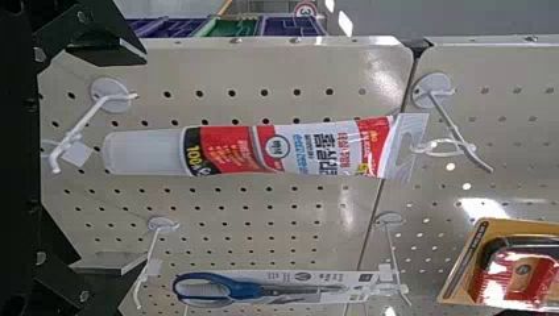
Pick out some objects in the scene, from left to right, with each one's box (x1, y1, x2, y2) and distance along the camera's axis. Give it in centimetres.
- red packaged item: [103, 113, 428, 180], 17.8 cm
- white plastic hook: [133, 217, 181, 309], 35.5 cm
- blue handled scissors: [173, 273, 345, 308], 28.7 cm
- white plastic hook: [374, 212, 413, 307], 35.7 cm
- white plastic hook: [411, 72, 494, 174], 25.0 cm
- red packaged item: [438, 219, 559, 312], 27.2 cm

